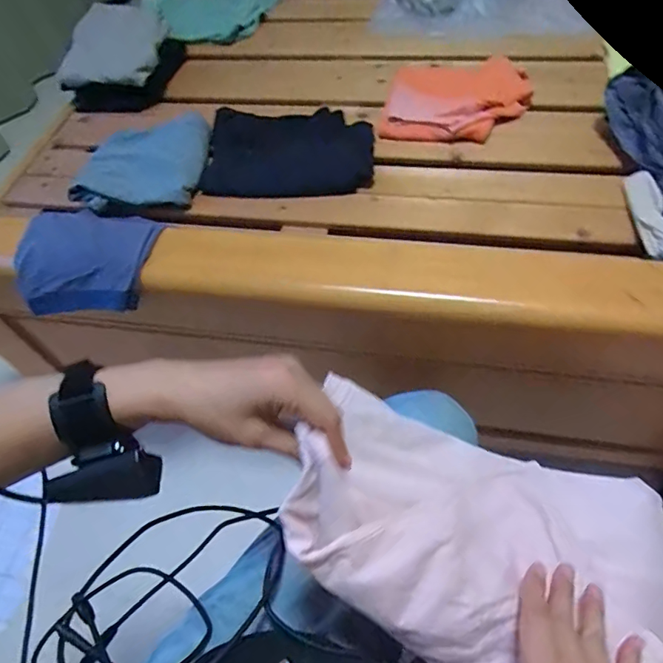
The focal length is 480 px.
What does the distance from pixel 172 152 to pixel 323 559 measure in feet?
2.405

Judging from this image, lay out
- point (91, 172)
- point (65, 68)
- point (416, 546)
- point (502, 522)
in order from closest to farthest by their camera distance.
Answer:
point (416, 546)
point (502, 522)
point (91, 172)
point (65, 68)

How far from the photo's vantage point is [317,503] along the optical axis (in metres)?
0.325

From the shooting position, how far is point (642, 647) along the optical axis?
0.332 meters

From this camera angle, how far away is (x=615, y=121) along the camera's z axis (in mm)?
770

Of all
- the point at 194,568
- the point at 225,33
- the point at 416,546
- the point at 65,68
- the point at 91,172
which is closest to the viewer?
the point at 416,546

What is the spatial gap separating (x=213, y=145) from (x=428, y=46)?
540 millimetres

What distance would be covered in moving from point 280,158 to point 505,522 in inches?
28.26

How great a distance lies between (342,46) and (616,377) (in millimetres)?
876

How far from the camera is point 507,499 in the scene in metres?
0.408

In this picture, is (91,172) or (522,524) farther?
(91,172)

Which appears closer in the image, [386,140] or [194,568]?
[194,568]

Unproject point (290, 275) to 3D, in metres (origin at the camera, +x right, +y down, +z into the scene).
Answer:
(-0.053, -0.072, 0.624)

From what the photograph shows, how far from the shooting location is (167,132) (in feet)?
2.700

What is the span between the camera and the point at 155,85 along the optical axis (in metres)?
0.964

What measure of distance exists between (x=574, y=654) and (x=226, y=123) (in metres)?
0.858

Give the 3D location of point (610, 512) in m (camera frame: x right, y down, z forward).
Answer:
(0.245, 0.159, 0.425)

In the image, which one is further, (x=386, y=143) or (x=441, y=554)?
(x=386, y=143)

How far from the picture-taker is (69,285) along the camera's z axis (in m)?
0.632

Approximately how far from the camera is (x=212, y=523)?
476mm

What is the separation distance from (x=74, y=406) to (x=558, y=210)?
27.28 inches

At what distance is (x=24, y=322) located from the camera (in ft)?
2.556

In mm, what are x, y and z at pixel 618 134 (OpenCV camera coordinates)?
(454, -312, 765)
